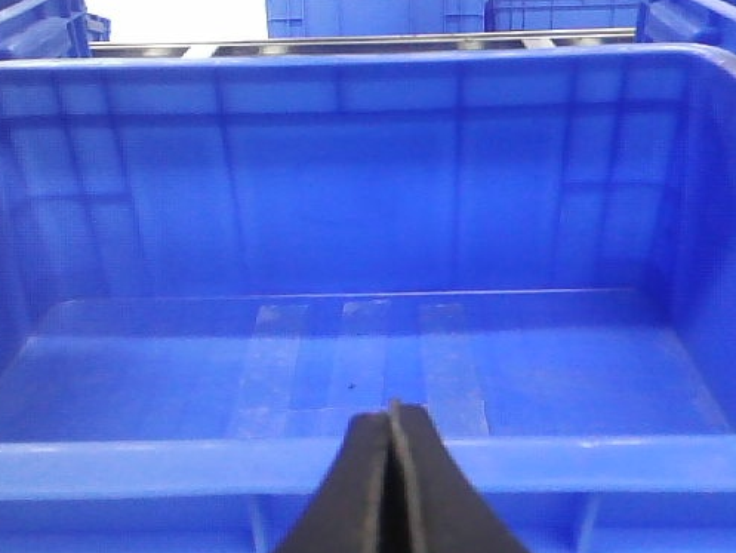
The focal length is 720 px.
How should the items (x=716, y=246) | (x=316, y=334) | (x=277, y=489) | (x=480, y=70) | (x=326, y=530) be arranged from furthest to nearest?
(x=316, y=334), (x=480, y=70), (x=716, y=246), (x=277, y=489), (x=326, y=530)

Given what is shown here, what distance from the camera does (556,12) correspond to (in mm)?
1400

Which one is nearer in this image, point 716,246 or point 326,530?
point 326,530

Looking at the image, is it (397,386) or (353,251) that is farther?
(353,251)

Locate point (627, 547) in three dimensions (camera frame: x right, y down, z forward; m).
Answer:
(0.055, 0.057, 0.154)

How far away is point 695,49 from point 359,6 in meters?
0.894

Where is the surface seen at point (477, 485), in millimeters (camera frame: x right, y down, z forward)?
(21, 40, 138)

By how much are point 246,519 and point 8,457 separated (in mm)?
50

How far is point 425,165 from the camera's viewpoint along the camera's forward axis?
1.395 ft

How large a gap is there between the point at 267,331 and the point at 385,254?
88 mm

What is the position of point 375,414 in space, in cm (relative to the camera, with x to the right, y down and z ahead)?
(0.1, 2.1, 11.1)

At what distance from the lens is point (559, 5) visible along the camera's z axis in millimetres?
1396

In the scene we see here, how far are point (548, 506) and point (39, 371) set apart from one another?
354 millimetres

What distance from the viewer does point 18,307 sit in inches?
17.36

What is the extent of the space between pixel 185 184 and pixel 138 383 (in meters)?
0.119

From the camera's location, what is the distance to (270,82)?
40.3 cm

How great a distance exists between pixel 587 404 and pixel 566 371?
0.027 m

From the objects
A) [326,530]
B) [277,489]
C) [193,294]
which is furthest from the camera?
[193,294]

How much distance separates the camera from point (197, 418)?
0.385 metres

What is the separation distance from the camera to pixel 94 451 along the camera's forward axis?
0.151m

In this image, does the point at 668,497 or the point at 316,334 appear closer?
the point at 668,497

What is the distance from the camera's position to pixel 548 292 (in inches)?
18.31

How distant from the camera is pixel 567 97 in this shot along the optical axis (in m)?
0.402
